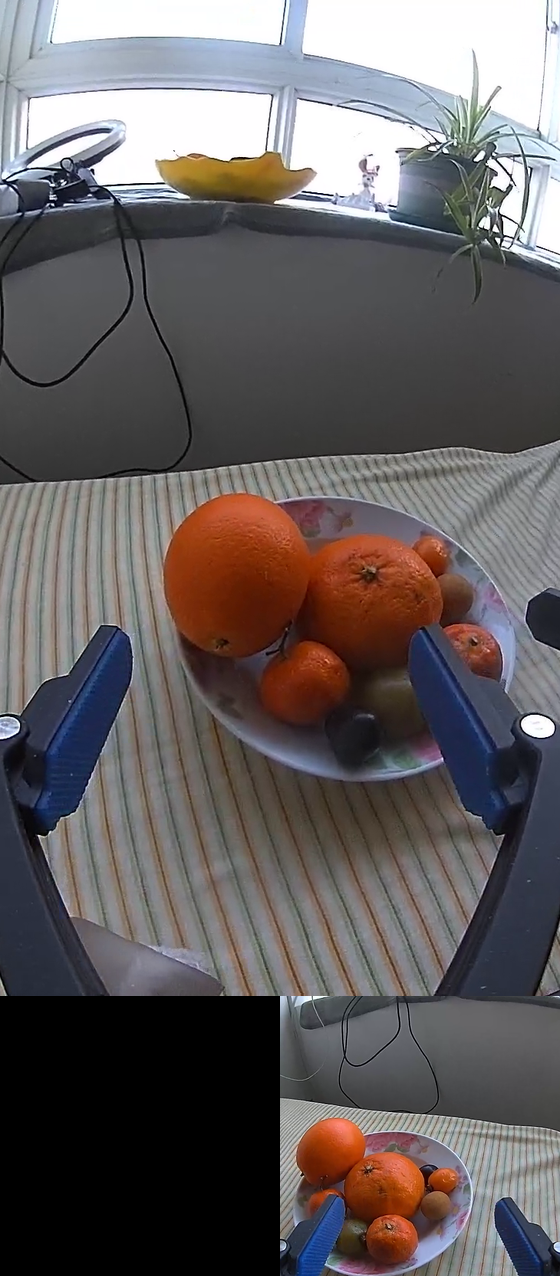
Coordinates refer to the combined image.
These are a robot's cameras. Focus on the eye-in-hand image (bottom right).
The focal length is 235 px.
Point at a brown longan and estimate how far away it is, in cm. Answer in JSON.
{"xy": [434, 1205], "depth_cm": 18.9}
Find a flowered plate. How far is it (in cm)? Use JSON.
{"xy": [446, 1240], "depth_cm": 16.9}
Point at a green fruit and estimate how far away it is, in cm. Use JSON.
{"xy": [351, 1234], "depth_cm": 16.8}
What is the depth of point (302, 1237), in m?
0.08
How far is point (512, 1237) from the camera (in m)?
0.09
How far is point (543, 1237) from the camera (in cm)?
7.4
